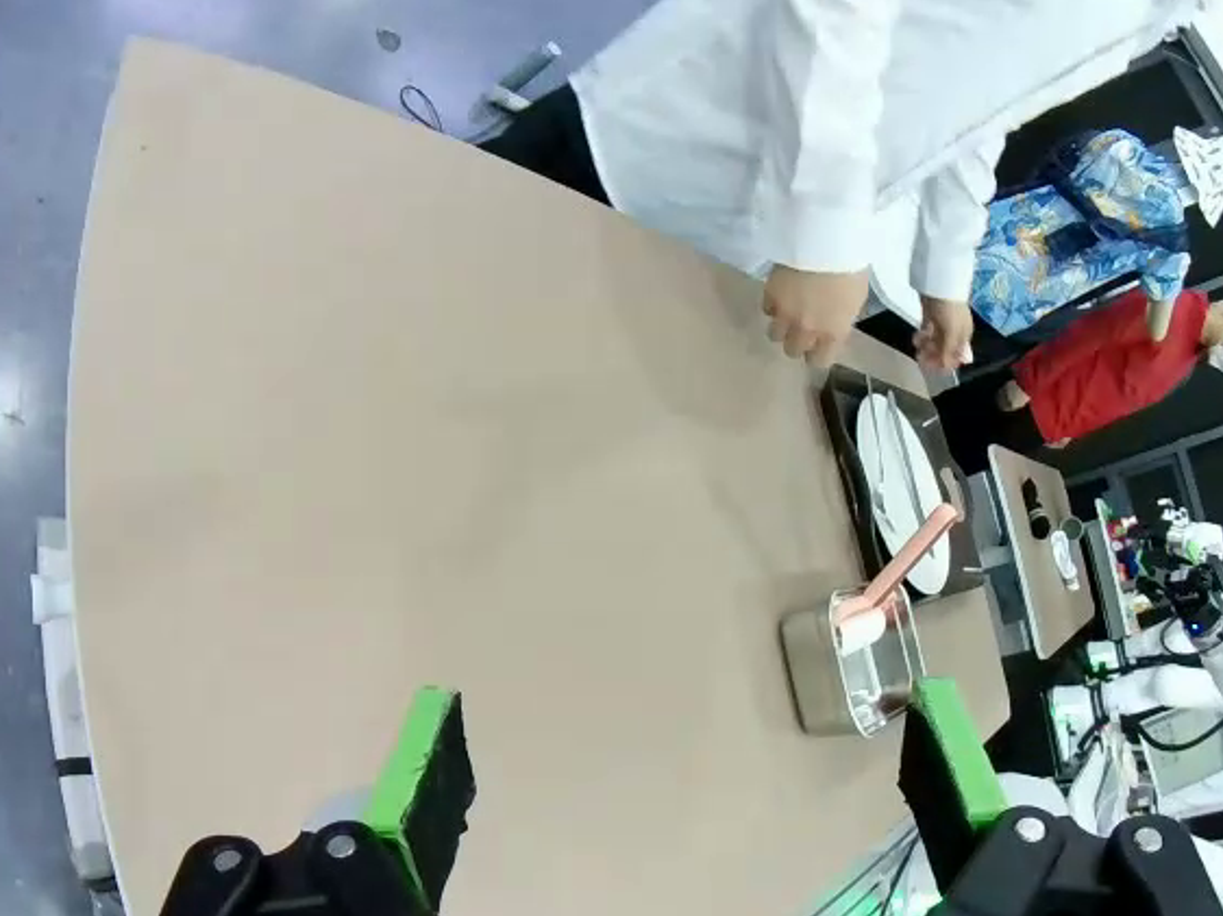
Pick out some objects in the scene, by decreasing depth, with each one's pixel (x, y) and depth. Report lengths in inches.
white oval plate: [897, 521], 36.3 in
black tray: [843, 392], 35.8 in
metal container: [836, 692], 23.9 in

